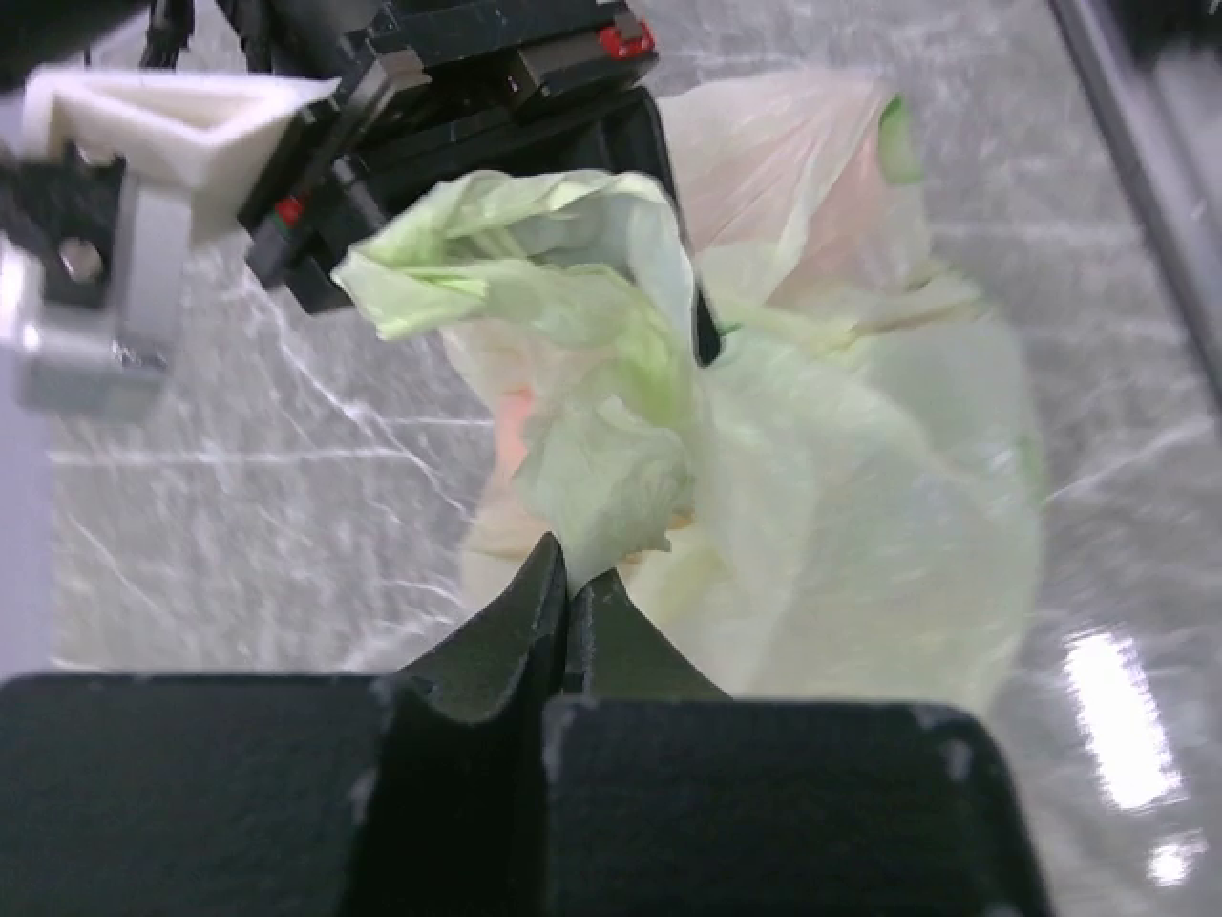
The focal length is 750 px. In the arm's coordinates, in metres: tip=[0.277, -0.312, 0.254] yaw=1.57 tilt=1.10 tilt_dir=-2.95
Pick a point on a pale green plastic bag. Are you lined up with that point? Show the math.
Pale green plastic bag: pixel (860, 497)
Where the gripper would land, going straight down: (771, 583)
Error right in the image ≈ 0.050 m
Error up in the image ≈ 0.024 m
Image right, in the arm's axes = (cos(yaw), sin(yaw)) = (cos(1.57), sin(1.57)) = (0.001, 1.000)
Image up, in the arm's axes = (-sin(yaw), cos(yaw)) = (-1.000, 0.001)
Move = error right × image right + error up × image up = 0.050 × (0.001, 1.000) + 0.024 × (-1.000, 0.001) = (-0.024, 0.050) m
Goal = tip + move = (0.277, -0.312) + (-0.024, 0.050) = (0.253, -0.262) m
Length of the move = √((-0.024)² + 0.050²) = 0.055 m
Lined up (within 0.02 m)? 0.055 ≥ 0.02, so no
